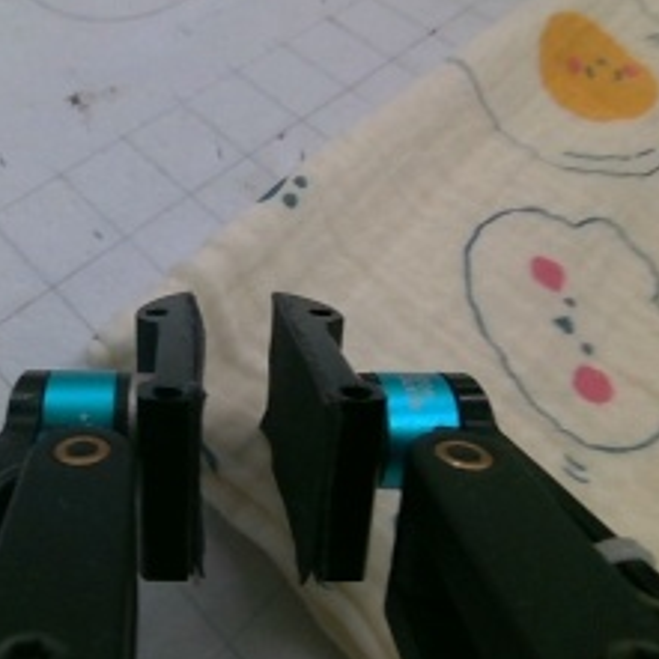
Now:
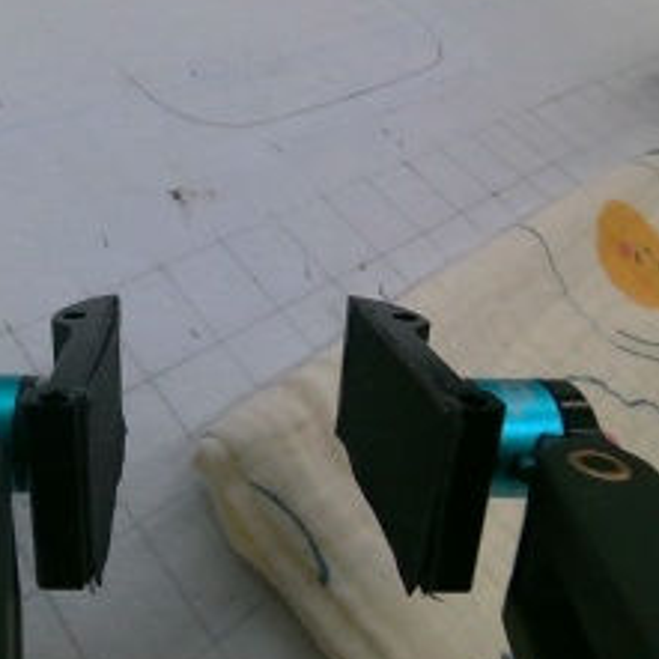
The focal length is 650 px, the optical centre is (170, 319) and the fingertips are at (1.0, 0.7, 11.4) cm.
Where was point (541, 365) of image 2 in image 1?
[468, 206]
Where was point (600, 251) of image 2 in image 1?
[543, 72]
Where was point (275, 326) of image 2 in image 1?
[185, 212]
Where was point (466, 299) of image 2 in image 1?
[378, 152]
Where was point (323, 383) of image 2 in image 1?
[215, 267]
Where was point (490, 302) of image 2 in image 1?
[406, 151]
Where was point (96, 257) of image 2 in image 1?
out of view
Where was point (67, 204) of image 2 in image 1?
out of view
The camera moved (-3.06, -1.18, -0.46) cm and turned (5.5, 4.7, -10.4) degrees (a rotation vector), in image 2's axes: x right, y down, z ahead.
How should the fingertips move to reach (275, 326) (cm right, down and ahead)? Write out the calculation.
Match in image 1: (185, 212)
Lens distortion: small
Corrected for the turn = (185, 212) rotated by (-5.5, -4.7, 10.4) degrees = (145, 275)
Disparity in x = 145 − 275 = -130 px
Pixels from centre = 145 − 170 = -25 px
Depth = (focal length × move right − pixels from centre × move ahead) ÷ disparity = (650 × (-3.06) − (-25) × (-0.46)) ÷ (-130) = (-1989 − 11.5) ÷ (-130) = -2000.5 ÷ (-130) = 15.4 cm
Right of the camera = (x − centre x) × depth ÷ focal length = (275 − 170) × 15.4 ÷ 650 = 2.5 cm
Down from the camera = (y − centre y) × depth ÷ focal length = (326 − 319) × 15.4 ÷ 650 = 0.2 cm
Offset = (right, down, depth) − fingertips = (2.5, 0.2, 15.4) − (1.0, 0.7, 11.4) = (1.5, -0.5, 4.0) cm
Between the fingers? no
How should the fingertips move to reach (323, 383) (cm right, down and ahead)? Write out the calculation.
Match in image 1: (215, 267)
Lens distortion: small
Corrected for the turn = (215, 267) rotated by (-5.5, -4.7, 10.4) degrees = (165, 333)
Disparity in x = 165 − 323 = -158 px
Pixels from centre = 165 − 170 = -5 px
Depth = (focal length × move right − pixels from centre × move ahead) ÷ disparity = (650 × (-3.06) − (-5) × (-0.46)) ÷ (-158) = (-1989 − 2.3) ÷ (-158) = -1991.3 ÷ (-158) = 12.6 cm
Right of the camera = (x − centre x) × depth ÷ focal length = (323 − 170) × 12.6 ÷ 650 = 3.0 cm
Down from the camera = (y − centre y) × depth ÷ focal length = (383 − 319) × 12.6 ÷ 650 = 1.2 cm
Offset = (right, down, depth) − fingertips = (3.0, 1.2, 12.6) − (1.0, 0.7, 11.4) = (2.0, 0.5, 1.2) cm
Between the fingers? maybe
